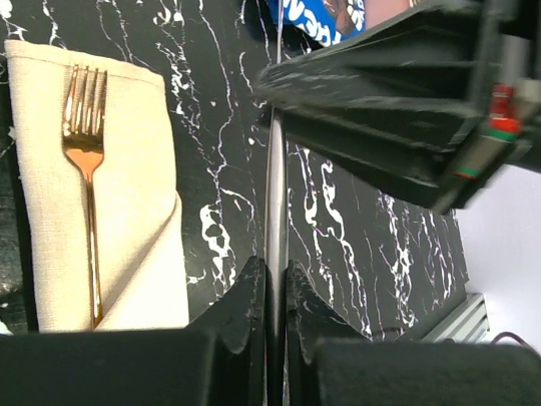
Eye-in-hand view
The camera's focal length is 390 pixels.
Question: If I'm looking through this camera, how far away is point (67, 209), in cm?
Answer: 22.3 cm from the camera.

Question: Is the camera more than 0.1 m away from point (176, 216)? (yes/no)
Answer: yes

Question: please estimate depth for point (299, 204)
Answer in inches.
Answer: 15.7 in or so.

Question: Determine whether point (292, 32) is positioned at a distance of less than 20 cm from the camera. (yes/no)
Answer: no

